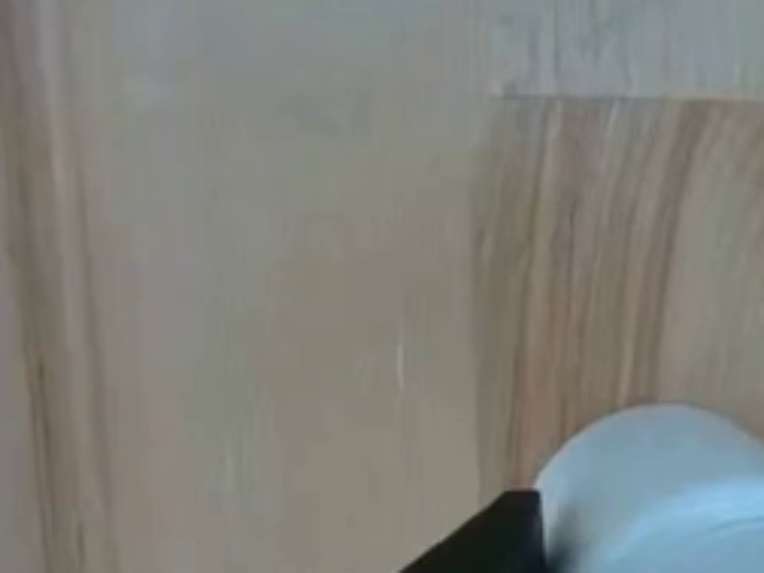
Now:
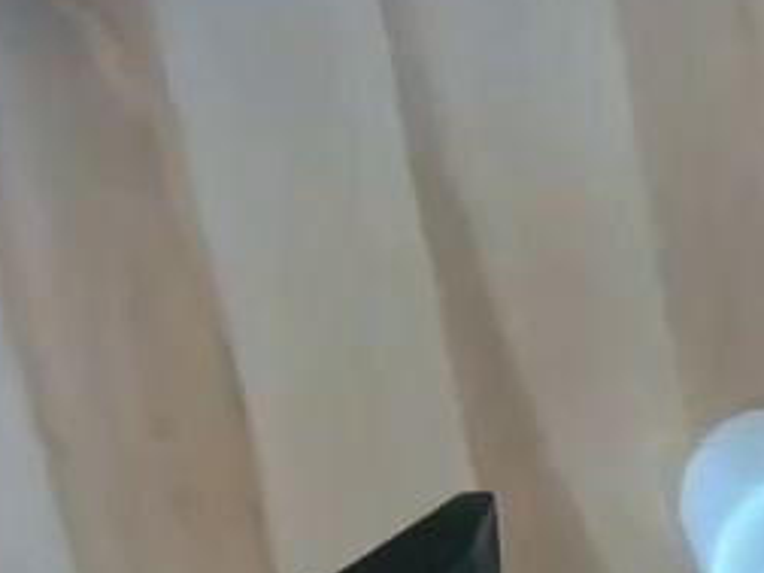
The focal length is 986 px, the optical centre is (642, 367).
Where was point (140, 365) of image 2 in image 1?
out of view
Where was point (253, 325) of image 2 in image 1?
out of view
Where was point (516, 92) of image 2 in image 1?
out of view
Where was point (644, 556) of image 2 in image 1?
out of view
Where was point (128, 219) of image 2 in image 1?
out of view
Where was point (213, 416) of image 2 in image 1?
out of view
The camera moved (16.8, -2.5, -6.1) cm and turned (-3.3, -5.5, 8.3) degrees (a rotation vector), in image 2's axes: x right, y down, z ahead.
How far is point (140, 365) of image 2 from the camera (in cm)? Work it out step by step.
Match in image 1: out of view, so can't triangulate
Estimated depth ~ 21.3 cm
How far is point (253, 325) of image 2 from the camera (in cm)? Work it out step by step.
Match in image 1: out of view, so can't triangulate
Estimated depth ~ 21.4 cm
